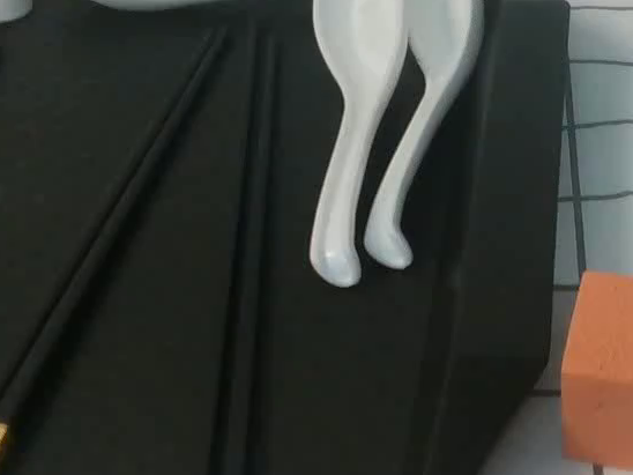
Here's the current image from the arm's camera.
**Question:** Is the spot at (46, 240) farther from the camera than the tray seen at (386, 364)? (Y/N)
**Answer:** Y

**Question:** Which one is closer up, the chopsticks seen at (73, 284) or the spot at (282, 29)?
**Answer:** The chopsticks seen at (73, 284)

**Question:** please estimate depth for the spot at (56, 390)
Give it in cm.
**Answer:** 33.1 centimeters

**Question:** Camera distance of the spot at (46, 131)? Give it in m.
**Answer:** 0.434 meters

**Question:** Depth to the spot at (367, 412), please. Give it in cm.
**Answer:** 30.3 centimeters

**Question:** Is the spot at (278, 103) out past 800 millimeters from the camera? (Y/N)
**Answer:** N

